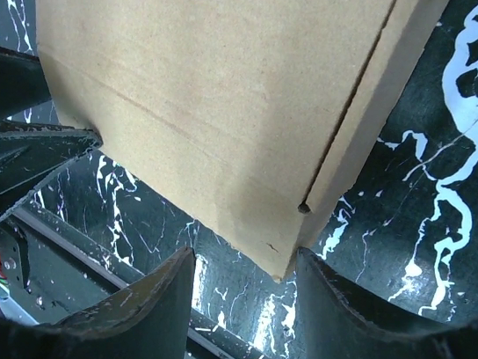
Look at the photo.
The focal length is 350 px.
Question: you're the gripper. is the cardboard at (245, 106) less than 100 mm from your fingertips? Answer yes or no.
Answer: Yes.

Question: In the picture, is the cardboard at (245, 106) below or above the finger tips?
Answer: Above.

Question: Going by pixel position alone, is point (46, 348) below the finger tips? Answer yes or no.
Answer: Yes.

